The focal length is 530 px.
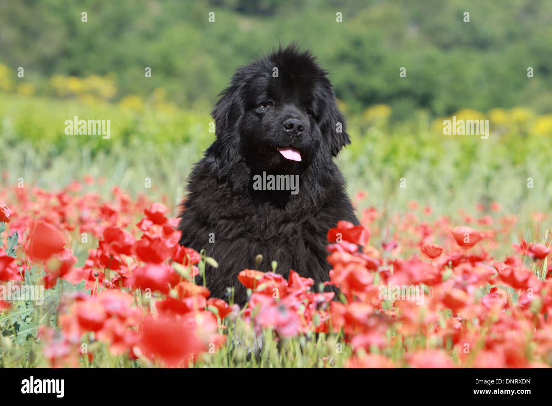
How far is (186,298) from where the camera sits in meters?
1.69

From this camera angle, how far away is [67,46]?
53.7 meters

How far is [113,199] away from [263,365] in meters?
4.80

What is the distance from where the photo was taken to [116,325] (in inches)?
58.1

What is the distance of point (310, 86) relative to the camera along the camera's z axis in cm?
368

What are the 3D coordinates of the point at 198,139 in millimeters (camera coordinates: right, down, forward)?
(-1377, -1126, 9453)

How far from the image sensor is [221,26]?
62.5 meters

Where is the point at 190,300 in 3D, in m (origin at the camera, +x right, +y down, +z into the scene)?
(-0.26, 0.30, 1.63)

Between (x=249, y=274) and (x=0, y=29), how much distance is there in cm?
6221

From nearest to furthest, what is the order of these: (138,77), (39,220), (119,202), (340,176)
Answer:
1. (39,220)
2. (340,176)
3. (119,202)
4. (138,77)

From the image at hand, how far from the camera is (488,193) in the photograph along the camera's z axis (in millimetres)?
8578

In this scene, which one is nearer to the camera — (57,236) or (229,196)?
(57,236)

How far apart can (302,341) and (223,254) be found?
152 cm

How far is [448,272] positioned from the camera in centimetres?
173

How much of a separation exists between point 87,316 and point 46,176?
6174mm

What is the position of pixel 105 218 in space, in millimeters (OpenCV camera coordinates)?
(-1156, 108, 3590)

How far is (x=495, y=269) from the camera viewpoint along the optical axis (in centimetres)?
257

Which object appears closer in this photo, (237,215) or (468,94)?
(237,215)

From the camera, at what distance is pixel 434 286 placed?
1885 millimetres

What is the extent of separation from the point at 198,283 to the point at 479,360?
1964 millimetres

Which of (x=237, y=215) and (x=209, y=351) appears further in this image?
(x=237, y=215)

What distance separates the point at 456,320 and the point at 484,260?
537 millimetres

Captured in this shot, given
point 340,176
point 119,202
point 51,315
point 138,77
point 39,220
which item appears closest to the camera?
point 51,315
